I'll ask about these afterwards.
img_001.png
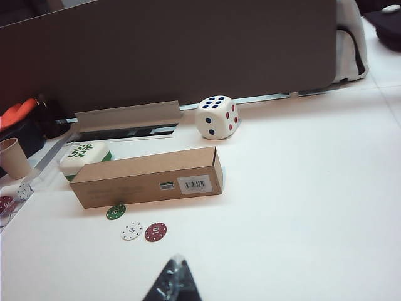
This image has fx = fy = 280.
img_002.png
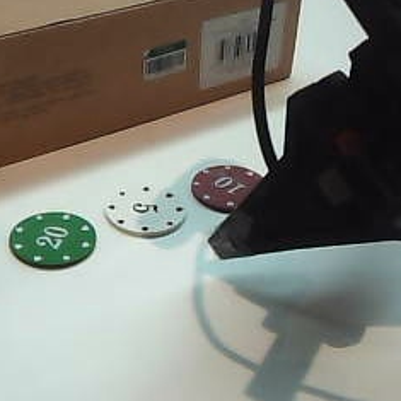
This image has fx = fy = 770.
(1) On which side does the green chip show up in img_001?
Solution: Left
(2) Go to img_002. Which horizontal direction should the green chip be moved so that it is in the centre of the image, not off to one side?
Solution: Right
